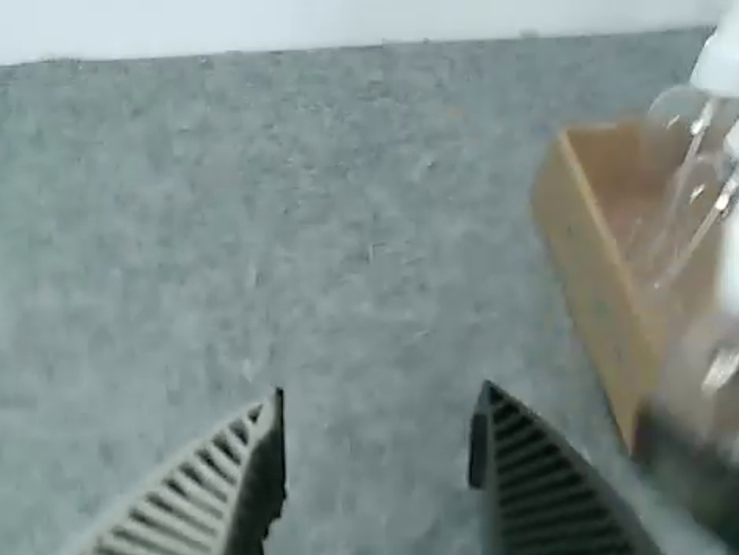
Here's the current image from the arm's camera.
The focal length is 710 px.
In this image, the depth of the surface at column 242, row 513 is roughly 9.7 cm.
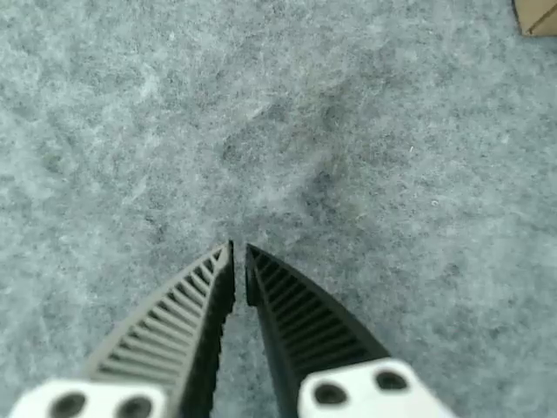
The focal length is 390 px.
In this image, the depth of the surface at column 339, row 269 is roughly 15.1 cm.
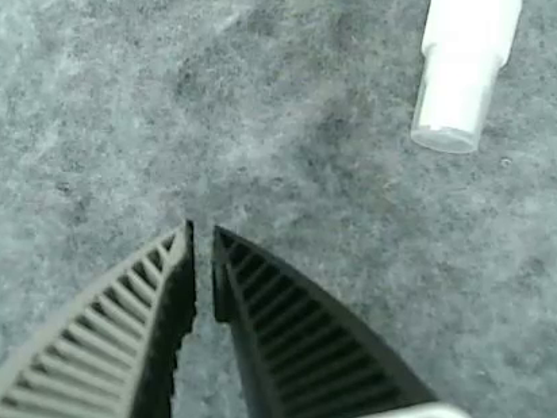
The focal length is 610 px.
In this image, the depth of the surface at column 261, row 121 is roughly 15.7 cm.
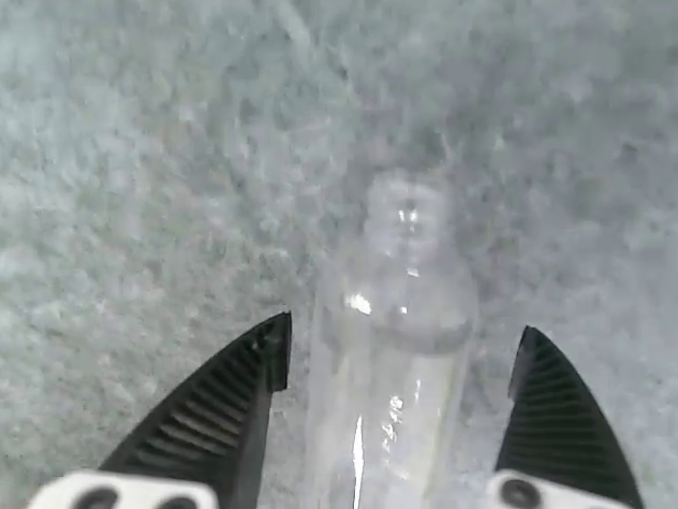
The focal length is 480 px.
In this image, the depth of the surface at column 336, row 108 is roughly 12.6 cm.
